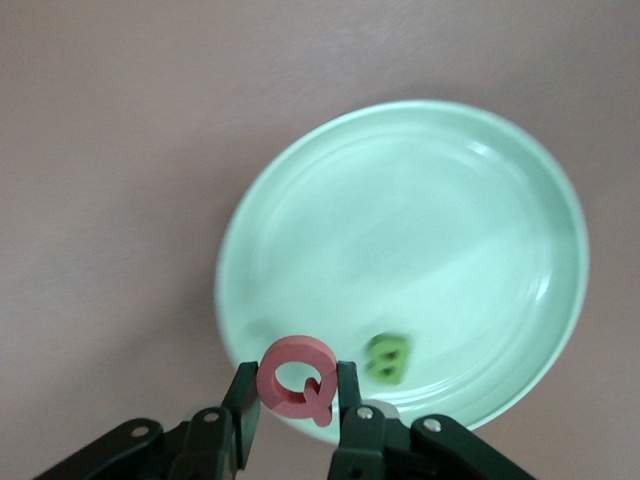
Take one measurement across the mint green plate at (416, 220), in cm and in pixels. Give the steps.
True span ≈ 19.1 cm
Edges: (245, 197), (578, 314)
Span in the image = sqrt((578 - 245)^2 + (314 - 197)^2) = 353 px
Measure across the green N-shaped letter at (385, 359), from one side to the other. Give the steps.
True span ≈ 2.3 cm
Edges: (370, 359), (407, 359)
Span in the image = 407 - 370 = 37 px
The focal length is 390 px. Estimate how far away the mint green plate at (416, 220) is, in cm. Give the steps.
Distance from the camera = focal length * true span / span in the image = 390 * 19.1 / 353 = 21.1 cm
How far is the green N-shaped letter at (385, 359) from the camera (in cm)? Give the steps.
Distance from the camera = focal length * true span / span in the image = 390 * 2.3 / 37 = 24.2 cm
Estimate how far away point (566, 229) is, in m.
0.205
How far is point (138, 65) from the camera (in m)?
0.192
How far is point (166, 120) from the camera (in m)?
0.201
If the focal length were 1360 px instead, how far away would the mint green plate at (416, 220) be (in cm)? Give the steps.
Distance from the camera = focal length * true span / span in the image = 1360 * 19.1 / 353 = 73.6 cm
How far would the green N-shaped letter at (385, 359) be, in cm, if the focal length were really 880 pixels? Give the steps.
Distance from the camera = focal length * true span / span in the image = 880 * 2.3 / 37 = 54.7 cm
